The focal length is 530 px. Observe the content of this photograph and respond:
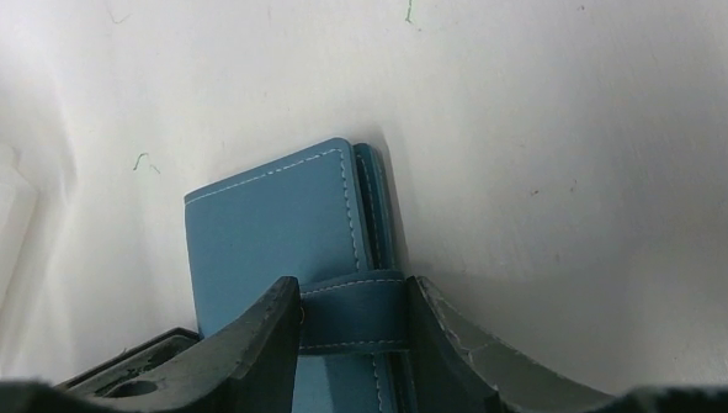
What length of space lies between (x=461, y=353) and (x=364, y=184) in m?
0.076

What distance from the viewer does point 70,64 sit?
259 mm

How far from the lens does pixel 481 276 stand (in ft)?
0.469

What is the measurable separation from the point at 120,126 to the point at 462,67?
158 mm

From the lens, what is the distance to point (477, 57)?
14.9cm

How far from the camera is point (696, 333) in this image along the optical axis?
0.380 feet

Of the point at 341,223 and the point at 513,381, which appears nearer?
the point at 513,381

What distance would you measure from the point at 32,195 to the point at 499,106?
229mm

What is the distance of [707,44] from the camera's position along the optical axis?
0.121m

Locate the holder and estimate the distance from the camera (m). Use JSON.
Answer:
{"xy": [271, 224], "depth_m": 0.165}

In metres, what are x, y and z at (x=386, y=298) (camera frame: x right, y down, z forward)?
(0.006, 0.024, 0.138)

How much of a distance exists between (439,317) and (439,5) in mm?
95

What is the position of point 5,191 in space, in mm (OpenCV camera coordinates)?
(-157, -6, 231)

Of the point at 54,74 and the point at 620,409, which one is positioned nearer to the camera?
the point at 620,409

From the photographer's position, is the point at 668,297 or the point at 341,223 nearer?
the point at 668,297

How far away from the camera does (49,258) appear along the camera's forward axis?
0.255 meters

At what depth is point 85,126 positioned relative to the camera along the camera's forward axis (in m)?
0.249

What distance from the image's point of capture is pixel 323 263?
15.3 centimetres
